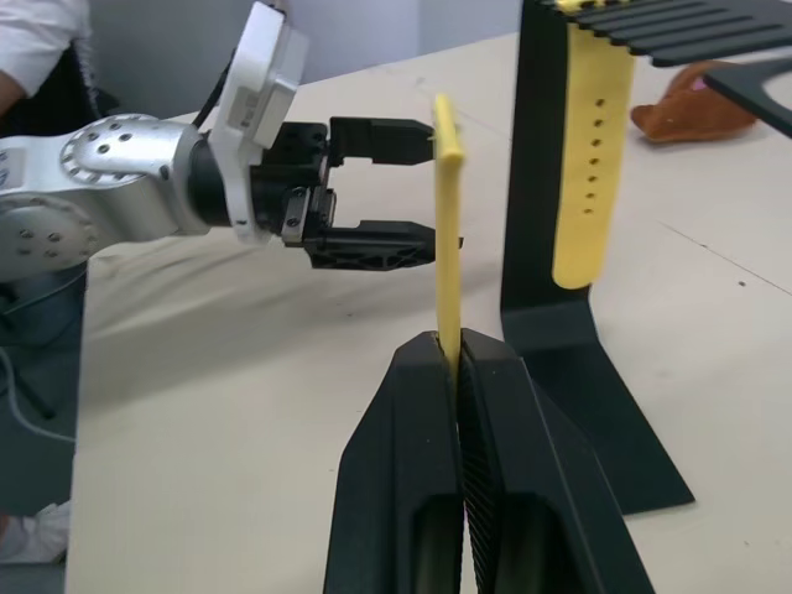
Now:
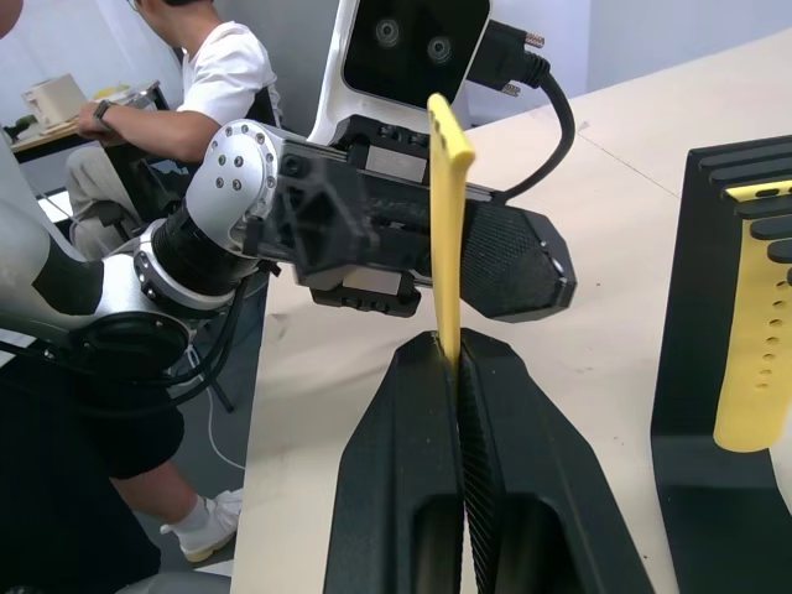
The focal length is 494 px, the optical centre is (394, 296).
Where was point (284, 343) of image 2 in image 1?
[115, 282]
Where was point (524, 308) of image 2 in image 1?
moved
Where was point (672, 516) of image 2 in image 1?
hidden
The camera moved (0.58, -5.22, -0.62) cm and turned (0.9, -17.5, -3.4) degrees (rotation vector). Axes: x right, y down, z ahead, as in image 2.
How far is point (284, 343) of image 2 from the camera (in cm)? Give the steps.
Match in image 1: (115, 282)
Lens distortion: small
Without the rotation = (115, 282) rotated by (-0.9, 17.5, 3.4) degrees = (290, 280)
Disparity in y = 280 - 343 = -63 px
Pixels from centre = 280 - 296 = -16 px
Depth = (focal length × move down - pixels from centre × move ahead) / disparity = (494 × (-5.22) - (-16) × (-0.62)) / (-63) = (-2578.68 - 9.92) / (-63) = -2588.6 / (-63) = 41.1 cm
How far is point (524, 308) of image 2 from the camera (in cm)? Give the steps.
Match in image 1: it moved, so can't triangulate
Depth by eye ≈ 12.2 cm
